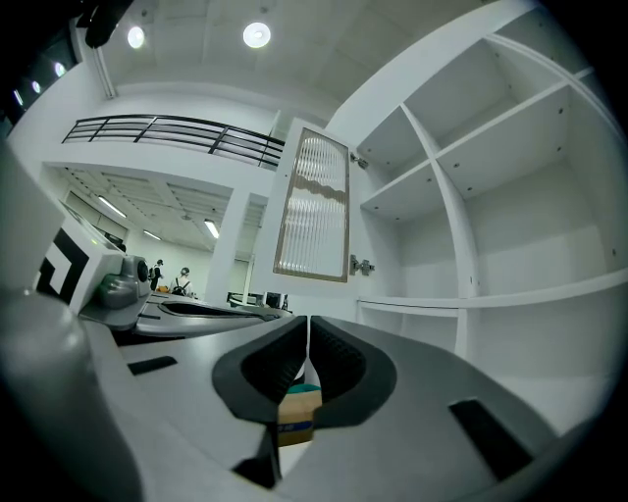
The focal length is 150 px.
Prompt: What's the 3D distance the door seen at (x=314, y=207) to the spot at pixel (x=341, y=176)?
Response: 0.187 m

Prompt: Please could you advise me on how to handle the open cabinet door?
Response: Swing it gently by its frame

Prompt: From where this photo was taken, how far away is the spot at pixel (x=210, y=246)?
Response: 3.979 m

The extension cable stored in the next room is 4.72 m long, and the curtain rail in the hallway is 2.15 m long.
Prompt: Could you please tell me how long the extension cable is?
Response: The extension cable is 4.72 m long.

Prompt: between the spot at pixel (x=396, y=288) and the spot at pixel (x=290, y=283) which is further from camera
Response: the spot at pixel (x=396, y=288)

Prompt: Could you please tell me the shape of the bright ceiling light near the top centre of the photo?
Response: Round

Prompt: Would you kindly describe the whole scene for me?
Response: A wide-angle view from a gripper with dark jaws shows empty white shelves on the right and an open cabinet door with a ribbed clear panel. Behind them is a bright indoor space with white walls, a railed upper level and ceiling lights. Some people or figures can be seen in the background on the left.

